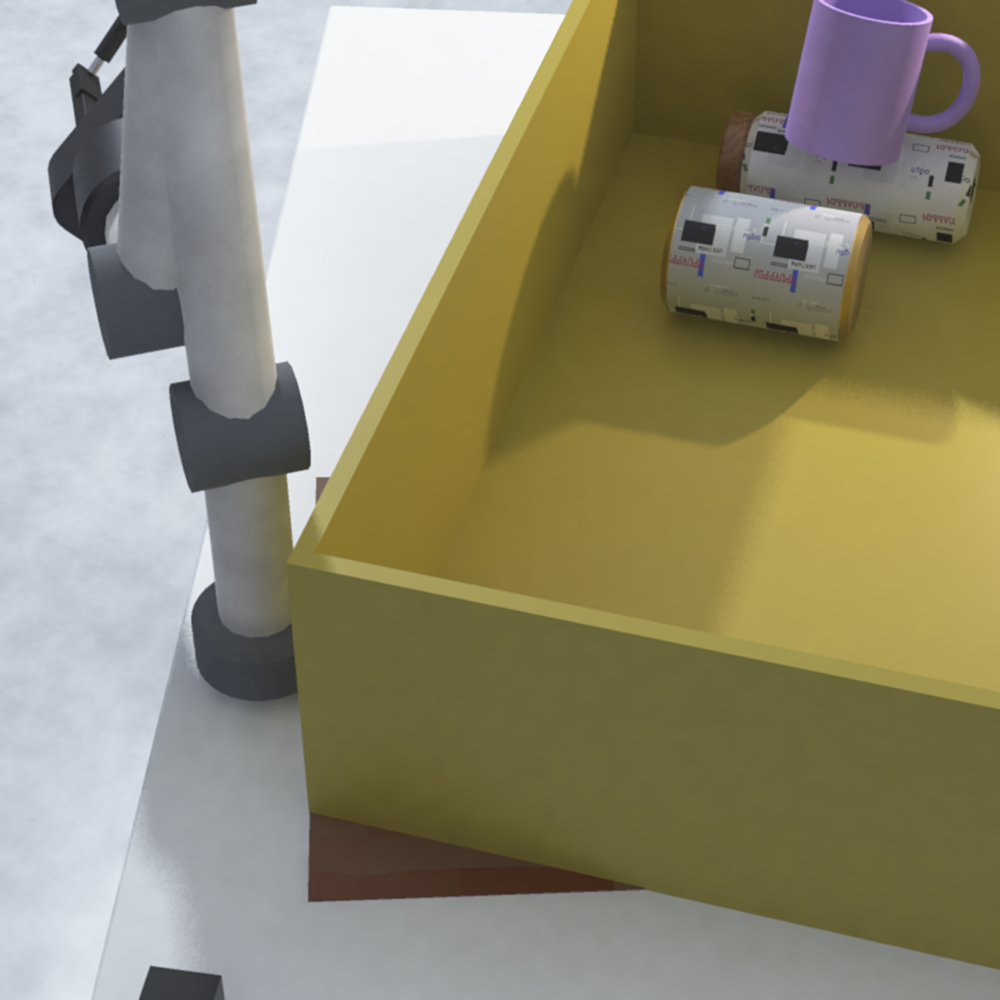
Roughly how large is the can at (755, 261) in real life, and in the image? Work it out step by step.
True size: about 11.7 cm
Edge pixels: (664, 246), (865, 280)
Size in pixels = sqrt((865 - 664)^2 + (280 - 246)^2) = 204 px
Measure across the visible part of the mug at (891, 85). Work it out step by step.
True size: about 10.5 cm
Edge pixels: (800, 65), (972, 103)
Size in pixels = sqrt((972 - 800)^2 + (103 - 65)^2) = 176 px
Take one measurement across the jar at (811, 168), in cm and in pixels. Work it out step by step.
True size: about 15.4 cm
Edge pixels: (719, 153), (974, 195)
Size in pixels = sqrt((974 - 719)^2 + (195 - 153)^2) = 258 px
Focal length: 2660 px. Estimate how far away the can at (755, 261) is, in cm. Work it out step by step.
Distance = focal length * true size / size in pixels = 2660 * 11.7 / 204 = 152.6 cm
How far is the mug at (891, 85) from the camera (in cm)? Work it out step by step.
Distance = focal length * true size / size in pixels = 2660 * 10.5 / 176 = 158.7 cm
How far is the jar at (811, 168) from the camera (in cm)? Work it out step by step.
Distance = focal length * true size / size in pixels = 2660 * 15.4 / 258 = 158.8 cm
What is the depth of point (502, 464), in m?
1.467
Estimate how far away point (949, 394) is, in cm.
150.6
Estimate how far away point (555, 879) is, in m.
1.255
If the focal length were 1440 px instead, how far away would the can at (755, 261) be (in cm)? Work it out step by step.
Distance = focal length * true size / size in pixels = 1440 * 11.7 / 204 = 82.6 cm
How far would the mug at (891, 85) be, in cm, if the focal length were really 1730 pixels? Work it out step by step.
Distance = focal length * true size / size in pixels = 1730 * 10.5 / 176 = 103.2 cm
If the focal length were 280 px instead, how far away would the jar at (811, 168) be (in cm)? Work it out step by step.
Distance = focal length * true size / size in pixels = 280 * 15.4 / 258 = 16.7 cm
